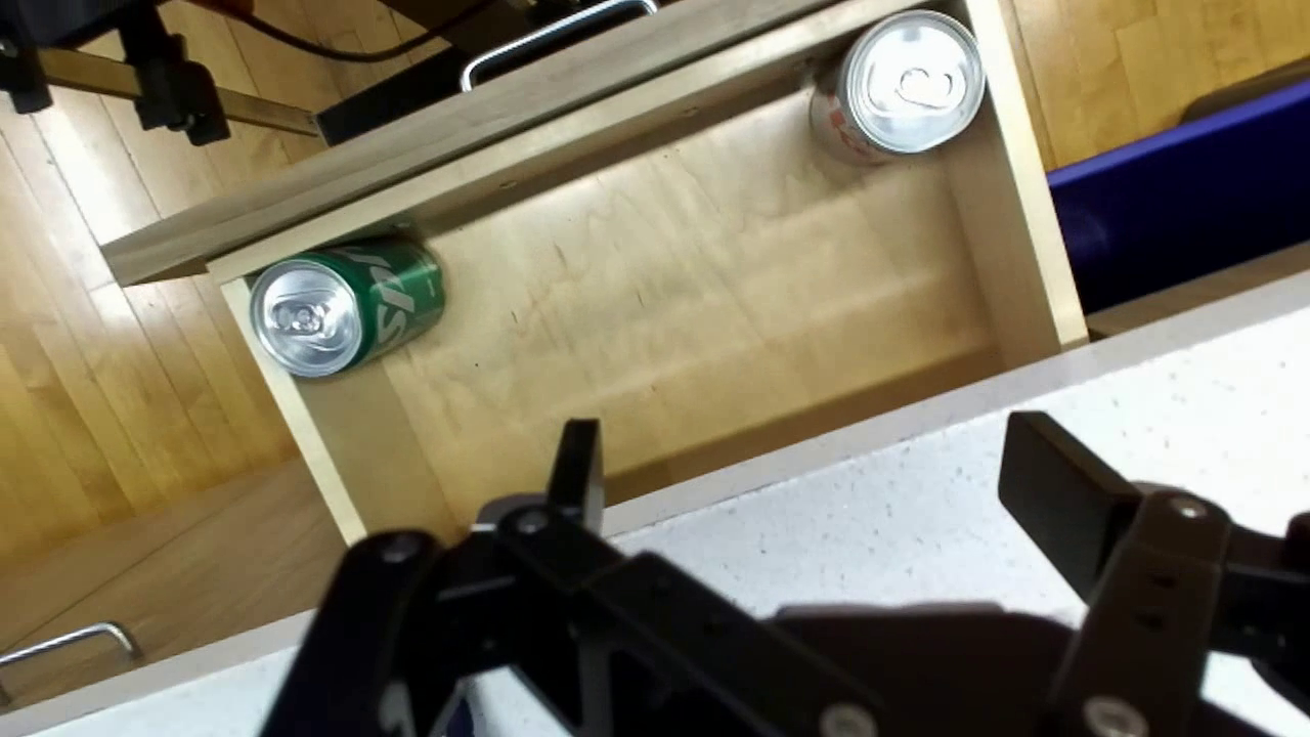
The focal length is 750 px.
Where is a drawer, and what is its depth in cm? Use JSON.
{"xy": [725, 293], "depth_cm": 42.8}
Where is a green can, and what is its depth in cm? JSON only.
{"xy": [348, 300], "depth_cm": 33.4}
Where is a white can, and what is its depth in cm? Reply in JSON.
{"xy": [898, 100], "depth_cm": 30.2}
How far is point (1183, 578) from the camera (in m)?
0.090
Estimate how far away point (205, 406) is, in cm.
121.9
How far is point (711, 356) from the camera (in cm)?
43.6
